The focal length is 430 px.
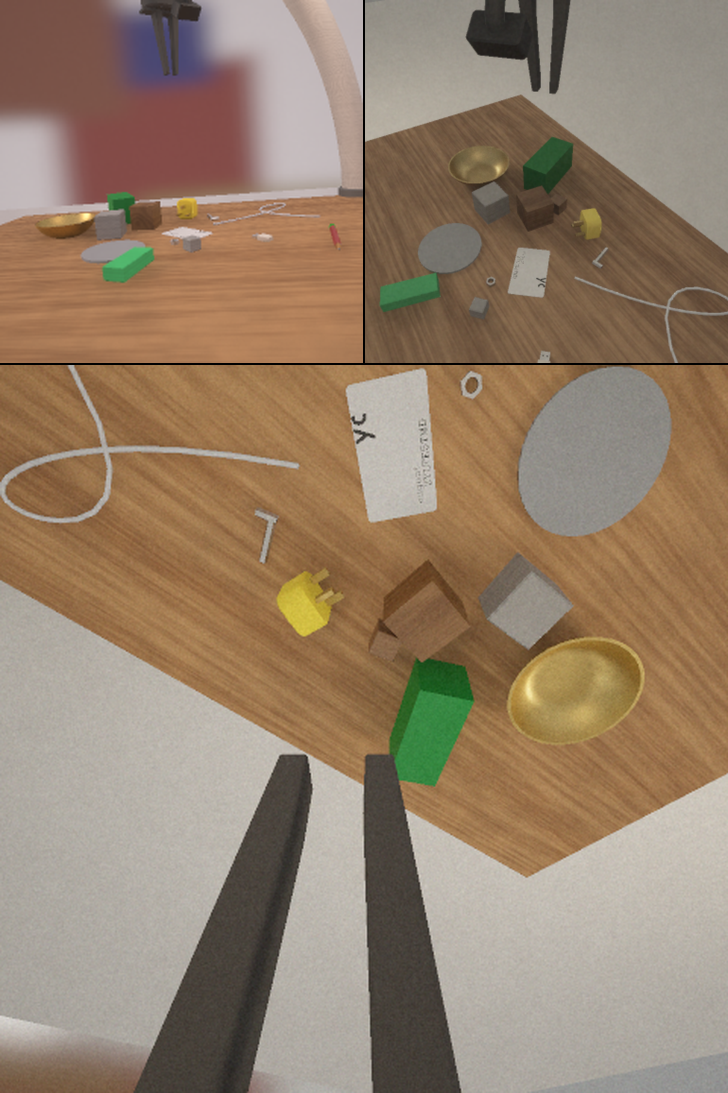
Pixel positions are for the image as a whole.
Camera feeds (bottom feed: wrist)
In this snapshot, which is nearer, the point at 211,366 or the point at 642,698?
the point at 211,366

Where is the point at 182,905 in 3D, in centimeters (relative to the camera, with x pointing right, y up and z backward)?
(-86.0, -84.2, -206.8)

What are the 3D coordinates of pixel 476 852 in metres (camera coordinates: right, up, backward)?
(0.454, -0.495, -1.699)

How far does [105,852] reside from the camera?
181.1 centimetres

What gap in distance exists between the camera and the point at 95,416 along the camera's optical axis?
0.304 metres

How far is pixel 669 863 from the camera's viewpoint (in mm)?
1688

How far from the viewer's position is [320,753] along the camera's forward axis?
502 mm

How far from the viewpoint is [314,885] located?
1.908 m

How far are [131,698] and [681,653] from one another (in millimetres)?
1333

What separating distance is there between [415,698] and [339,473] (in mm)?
184

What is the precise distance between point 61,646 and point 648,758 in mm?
1373

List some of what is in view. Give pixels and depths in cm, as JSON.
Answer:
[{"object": "hex key", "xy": [267, 532], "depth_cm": 34.3}, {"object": "cube", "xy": [425, 611], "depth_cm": 33.2}, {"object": "card", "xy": [393, 444], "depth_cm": 30.5}, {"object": "charger", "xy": [307, 602], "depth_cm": 33.8}, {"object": "block", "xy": [385, 643], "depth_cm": 37.9}, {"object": "coaster", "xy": [593, 450], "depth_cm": 29.8}]

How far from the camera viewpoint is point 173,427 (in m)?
0.308

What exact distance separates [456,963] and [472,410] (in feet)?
8.527

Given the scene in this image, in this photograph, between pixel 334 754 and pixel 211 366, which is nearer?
pixel 211 366

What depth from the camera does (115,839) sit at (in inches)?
68.76

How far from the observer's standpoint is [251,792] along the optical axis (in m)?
1.531
